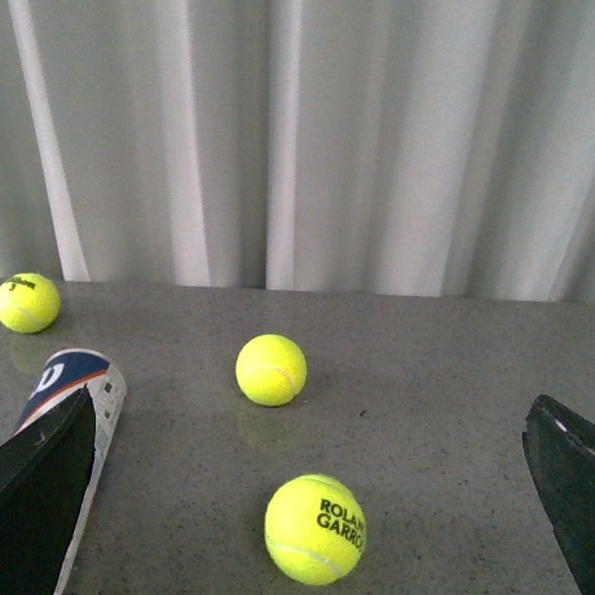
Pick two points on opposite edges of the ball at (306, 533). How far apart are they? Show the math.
Physical span ≈ 6.0 cm
Endpoints: (269, 552), (359, 507)
Span in pixels = √((359 - 269)² + (552 - 507)²) = 101 px
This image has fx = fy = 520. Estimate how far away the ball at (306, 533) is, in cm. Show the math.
Distance = focal length · physical span / span in pixels = 520 · 6.0 / 101 = 30.9 cm
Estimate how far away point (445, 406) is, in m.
0.462
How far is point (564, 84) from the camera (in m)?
0.556
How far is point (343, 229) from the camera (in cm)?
66.0
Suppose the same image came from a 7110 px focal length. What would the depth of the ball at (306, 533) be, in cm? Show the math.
Distance = focal length · physical span / span in pixels = 7110 · 6.0 / 101 = 422.4 cm
